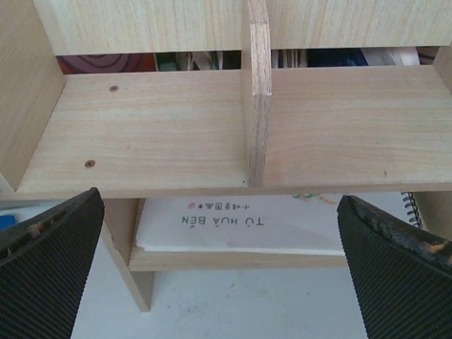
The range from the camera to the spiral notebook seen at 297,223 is 38 cm.
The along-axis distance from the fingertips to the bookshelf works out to 13 cm.
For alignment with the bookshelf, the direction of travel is right.
